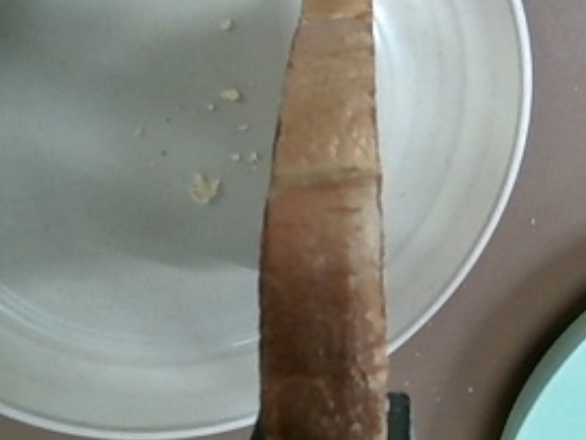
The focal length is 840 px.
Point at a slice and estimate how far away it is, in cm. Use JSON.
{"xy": [326, 227], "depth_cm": 12.6}
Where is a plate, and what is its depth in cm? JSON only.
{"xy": [14, 160], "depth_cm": 22.6}
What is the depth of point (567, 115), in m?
0.316
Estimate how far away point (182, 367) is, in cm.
27.1
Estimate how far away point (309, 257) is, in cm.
12.3
